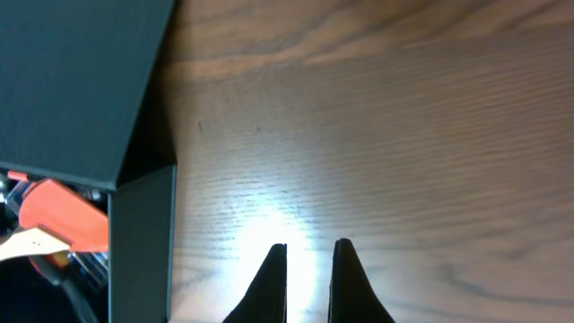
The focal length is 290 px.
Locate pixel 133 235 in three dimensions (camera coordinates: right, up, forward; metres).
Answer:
(-0.117, -0.059, 0.224)

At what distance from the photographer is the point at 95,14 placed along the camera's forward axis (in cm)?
22.0

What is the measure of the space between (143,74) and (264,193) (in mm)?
135

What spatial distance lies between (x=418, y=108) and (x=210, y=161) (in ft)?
0.592

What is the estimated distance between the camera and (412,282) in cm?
25.7

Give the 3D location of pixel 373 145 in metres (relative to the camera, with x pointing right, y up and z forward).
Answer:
(0.073, 0.012, 0.237)

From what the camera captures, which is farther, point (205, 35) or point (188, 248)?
point (188, 248)

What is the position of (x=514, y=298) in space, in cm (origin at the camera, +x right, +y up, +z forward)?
(19.5, -11.7, 24.4)

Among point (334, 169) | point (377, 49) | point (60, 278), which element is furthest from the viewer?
point (60, 278)

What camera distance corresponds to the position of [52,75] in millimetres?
204

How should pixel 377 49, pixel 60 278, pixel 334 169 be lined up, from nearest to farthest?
pixel 377 49, pixel 334 169, pixel 60 278

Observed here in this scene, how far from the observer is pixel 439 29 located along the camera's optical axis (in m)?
0.211

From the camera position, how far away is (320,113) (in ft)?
0.782

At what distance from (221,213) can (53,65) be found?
17.3 cm

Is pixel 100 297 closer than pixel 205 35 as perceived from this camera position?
No

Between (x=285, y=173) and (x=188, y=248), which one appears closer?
(x=285, y=173)

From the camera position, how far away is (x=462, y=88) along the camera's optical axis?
21.7cm

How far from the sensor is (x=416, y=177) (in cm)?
23.6

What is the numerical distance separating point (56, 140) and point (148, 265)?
0.409ft

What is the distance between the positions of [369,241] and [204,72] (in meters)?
0.205

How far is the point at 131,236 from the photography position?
0.729 feet

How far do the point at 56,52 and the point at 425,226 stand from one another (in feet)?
1.038

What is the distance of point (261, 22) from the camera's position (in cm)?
23.0
